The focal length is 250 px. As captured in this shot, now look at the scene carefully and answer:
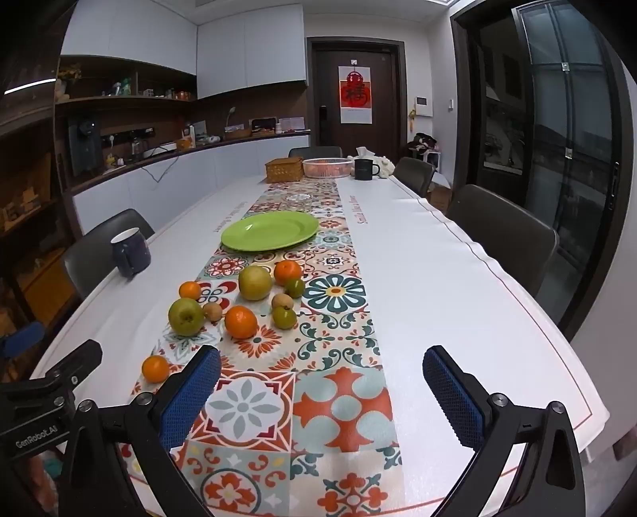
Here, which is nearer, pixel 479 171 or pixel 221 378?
pixel 221 378

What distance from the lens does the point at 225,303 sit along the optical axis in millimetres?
342

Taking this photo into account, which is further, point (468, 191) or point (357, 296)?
point (468, 191)

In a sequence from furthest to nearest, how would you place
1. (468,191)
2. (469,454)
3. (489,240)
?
(468,191) → (489,240) → (469,454)

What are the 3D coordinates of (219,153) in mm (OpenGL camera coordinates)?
(-944, 1109, -1922)

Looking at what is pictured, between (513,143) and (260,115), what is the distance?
9.282 ft

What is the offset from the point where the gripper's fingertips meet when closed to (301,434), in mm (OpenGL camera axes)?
(-19, -104, -53)

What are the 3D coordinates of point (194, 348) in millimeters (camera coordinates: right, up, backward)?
(-160, -93, -268)

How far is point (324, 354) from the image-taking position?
0.263 m

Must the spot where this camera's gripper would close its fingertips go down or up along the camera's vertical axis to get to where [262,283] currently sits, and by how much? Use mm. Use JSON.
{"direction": "up", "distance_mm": 23}

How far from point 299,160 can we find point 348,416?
3.744 ft

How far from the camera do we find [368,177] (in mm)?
1047

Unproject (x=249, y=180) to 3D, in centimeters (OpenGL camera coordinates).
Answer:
(-38.7, 49.3, -119.3)

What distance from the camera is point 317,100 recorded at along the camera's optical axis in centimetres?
201.8

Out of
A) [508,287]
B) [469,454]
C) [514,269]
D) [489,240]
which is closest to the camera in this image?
[469,454]

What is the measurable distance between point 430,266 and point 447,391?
0.364 metres

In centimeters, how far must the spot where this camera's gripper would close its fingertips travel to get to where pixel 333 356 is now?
14.1

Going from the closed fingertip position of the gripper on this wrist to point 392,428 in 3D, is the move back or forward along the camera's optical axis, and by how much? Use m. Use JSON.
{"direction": "forward", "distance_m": 0.052}

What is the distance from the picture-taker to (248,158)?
77.61 inches

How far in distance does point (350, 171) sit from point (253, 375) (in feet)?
3.669

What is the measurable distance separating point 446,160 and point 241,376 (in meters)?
2.333

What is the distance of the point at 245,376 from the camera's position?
0.236 meters

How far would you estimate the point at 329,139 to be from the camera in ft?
7.566

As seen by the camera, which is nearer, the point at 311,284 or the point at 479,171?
the point at 311,284

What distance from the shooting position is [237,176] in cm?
205.4

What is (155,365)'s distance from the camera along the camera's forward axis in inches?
8.34

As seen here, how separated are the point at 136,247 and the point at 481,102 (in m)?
2.320
